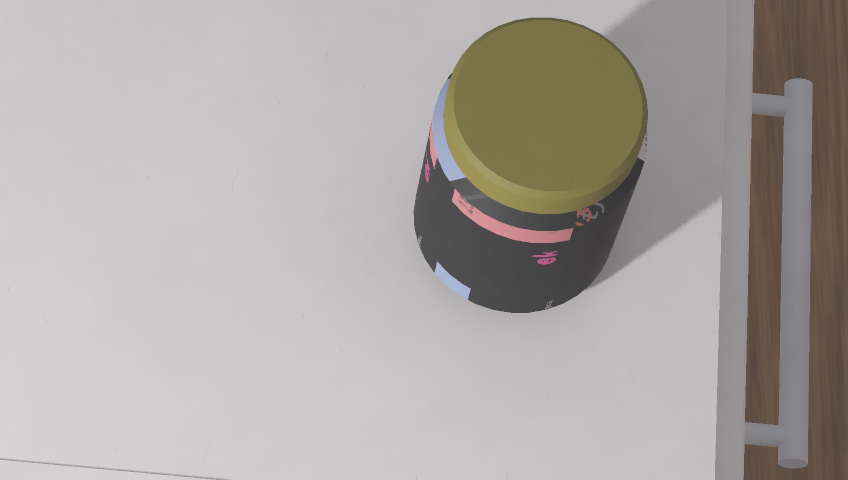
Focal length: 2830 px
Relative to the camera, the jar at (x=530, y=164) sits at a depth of 88.0 centimetres.
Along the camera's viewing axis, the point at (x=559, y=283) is 93.8 centimetres out.
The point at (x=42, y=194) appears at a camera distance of 96.4 centimetres.
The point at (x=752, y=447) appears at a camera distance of 206.0 centimetres.
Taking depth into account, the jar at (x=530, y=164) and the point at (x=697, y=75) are 14.5 centimetres apart.
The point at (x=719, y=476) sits 95.8 centimetres from the camera.
